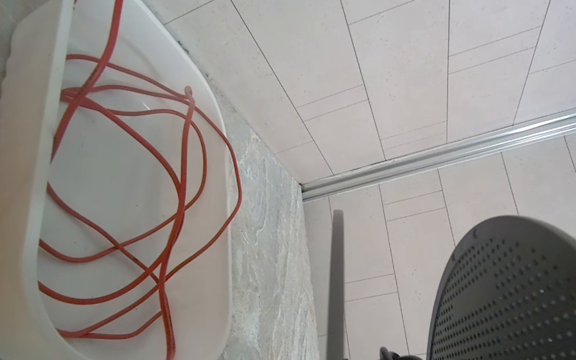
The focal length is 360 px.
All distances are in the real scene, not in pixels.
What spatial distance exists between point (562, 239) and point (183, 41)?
0.50m

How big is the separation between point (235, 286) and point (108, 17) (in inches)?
10.94

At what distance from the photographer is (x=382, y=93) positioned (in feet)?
2.04

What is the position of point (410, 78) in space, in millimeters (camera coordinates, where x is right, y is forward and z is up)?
(200, 594, 149)

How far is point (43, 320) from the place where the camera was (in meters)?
0.16

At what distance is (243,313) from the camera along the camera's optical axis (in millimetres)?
434

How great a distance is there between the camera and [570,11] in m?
0.50

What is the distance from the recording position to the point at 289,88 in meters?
0.60

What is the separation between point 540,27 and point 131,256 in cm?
60.4

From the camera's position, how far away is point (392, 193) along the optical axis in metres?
0.79

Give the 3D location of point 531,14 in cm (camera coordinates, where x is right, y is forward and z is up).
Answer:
(34.0, 50.4, 21.1)

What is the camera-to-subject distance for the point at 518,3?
49.1 centimetres

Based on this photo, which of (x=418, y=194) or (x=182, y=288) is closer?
(x=182, y=288)

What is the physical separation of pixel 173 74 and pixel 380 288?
568 millimetres

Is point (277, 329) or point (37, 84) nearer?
point (37, 84)

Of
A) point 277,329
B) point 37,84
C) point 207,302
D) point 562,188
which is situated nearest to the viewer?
point 37,84

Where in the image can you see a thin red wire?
[165,316]

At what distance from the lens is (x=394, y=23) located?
0.51 metres
